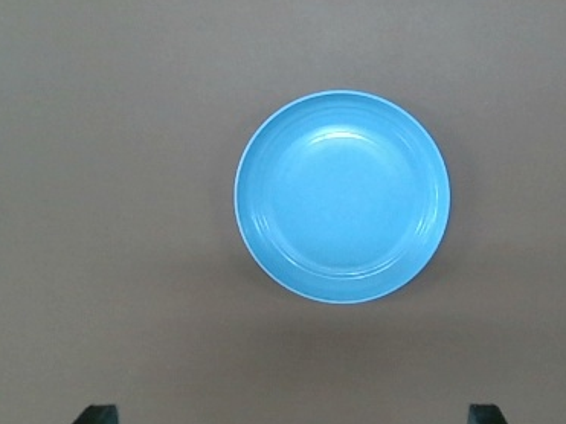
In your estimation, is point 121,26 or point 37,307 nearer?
point 121,26

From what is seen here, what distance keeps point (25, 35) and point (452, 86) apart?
1.340 ft

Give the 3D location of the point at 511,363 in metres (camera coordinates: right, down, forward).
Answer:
(0.225, 0.149, 0.568)

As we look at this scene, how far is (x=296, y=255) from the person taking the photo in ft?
1.872

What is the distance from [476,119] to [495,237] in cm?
11.3

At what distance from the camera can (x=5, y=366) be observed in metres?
0.633

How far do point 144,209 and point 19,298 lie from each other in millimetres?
161

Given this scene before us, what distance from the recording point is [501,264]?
0.555 m

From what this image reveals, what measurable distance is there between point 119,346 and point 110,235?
0.374 feet

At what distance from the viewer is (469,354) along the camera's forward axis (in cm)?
57.1

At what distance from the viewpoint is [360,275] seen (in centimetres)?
56.3

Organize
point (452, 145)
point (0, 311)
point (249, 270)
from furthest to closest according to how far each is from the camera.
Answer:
point (0, 311)
point (249, 270)
point (452, 145)

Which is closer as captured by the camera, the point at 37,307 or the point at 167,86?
the point at 167,86

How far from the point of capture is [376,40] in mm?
539

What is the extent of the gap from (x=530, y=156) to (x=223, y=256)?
309mm

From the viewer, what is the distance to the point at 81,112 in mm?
583

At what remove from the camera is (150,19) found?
56.2cm

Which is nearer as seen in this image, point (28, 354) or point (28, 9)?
point (28, 9)

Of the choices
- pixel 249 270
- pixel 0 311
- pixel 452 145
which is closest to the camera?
pixel 452 145

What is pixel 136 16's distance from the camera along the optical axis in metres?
0.563

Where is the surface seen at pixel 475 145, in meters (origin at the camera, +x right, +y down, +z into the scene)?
(0.181, -0.062, 0.542)

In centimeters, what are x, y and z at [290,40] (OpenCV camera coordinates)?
(0.8, -16.0, 54.9)
